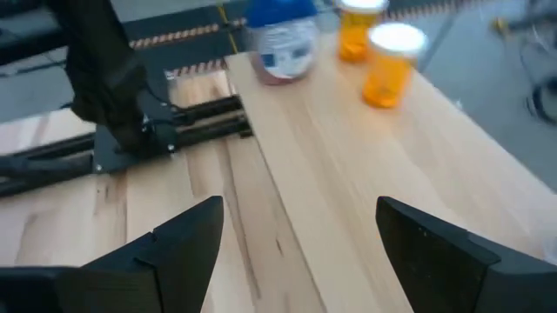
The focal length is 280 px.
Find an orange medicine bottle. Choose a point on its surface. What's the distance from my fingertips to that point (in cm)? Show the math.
Where the fingertips would meet: pixel (304, 206), depth ~ 10.9 cm
Orange medicine bottle: pixel (397, 39), depth ~ 23.3 cm
Ahead = object depth - fingertip depth = 23.3 - 10.9 = 12.4 cm
Right of the fingertips ~ 9.0 cm
Down from the fingertips ~ -11.7 cm
Straight-line distance = sqrt(ahead**2 + right**2 + down**2) = sqrt(12.4**2 + 9.0**2 + (-11.7)**2) = 19.3 cm
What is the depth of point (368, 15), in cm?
28.8
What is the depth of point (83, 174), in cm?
43.3
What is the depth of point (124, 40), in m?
0.337
